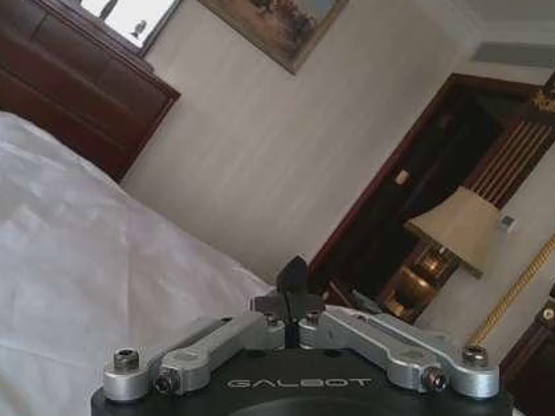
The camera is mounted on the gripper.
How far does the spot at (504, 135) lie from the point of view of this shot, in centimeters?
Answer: 297.4
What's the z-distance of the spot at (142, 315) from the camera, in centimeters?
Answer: 79.6
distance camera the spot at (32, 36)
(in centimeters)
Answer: 243.5
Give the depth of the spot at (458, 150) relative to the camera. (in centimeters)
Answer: 375.2
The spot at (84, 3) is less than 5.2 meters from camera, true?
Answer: Yes.
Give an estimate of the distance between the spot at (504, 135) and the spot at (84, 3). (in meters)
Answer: 2.473
